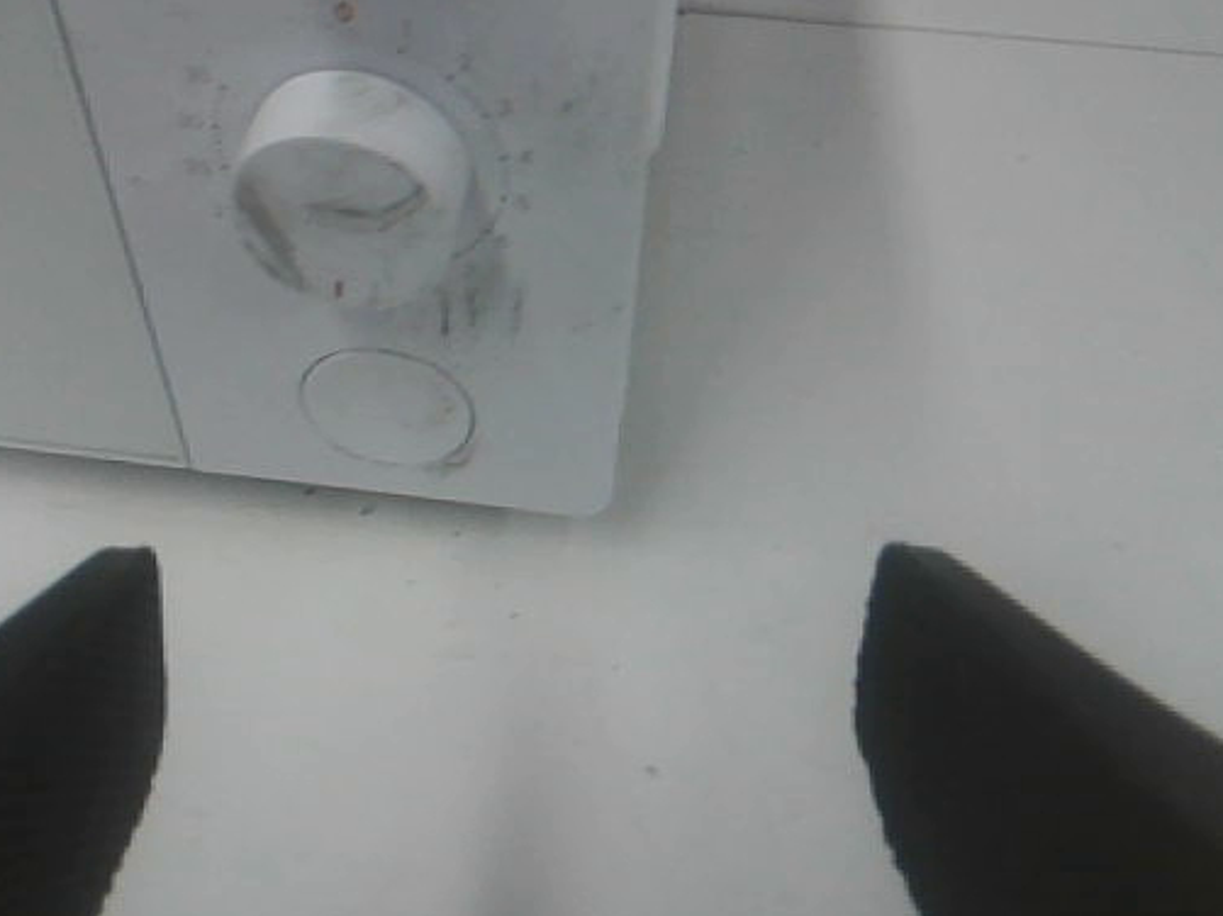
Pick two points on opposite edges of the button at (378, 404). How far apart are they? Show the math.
True size ≈ 3.5 cm
Endpoints: (303, 386), (471, 428)
Apparent size = √((471 - 303)² + (428 - 386)²) = 173 px
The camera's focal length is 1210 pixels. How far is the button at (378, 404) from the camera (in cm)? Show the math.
Distance from the camera = focal length · true size / apparent size = 1210 · 3.5 / 173 = 24.5 cm
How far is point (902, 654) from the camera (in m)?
0.11
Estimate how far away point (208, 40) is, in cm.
19.0
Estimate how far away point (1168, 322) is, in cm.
33.9
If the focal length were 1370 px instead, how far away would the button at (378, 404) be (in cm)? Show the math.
Distance from the camera = focal length · true size / apparent size = 1370 · 3.5 / 173 = 27.7 cm
